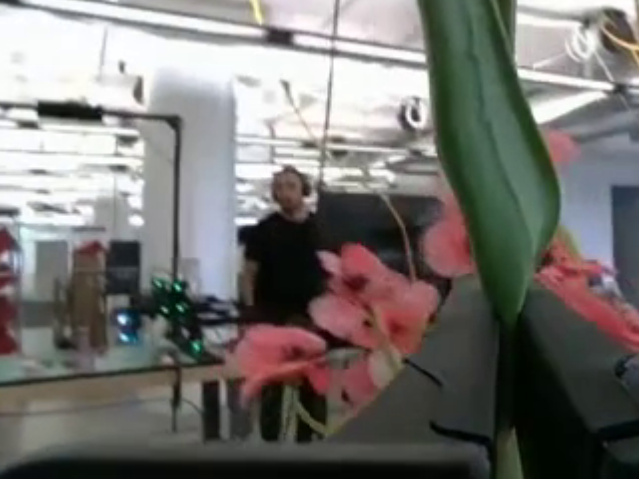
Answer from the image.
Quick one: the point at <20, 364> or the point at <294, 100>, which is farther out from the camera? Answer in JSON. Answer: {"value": "point at <294, 100>"}
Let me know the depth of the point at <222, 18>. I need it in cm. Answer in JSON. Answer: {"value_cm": 371}
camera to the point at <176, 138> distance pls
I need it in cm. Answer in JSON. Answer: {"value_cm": 360}
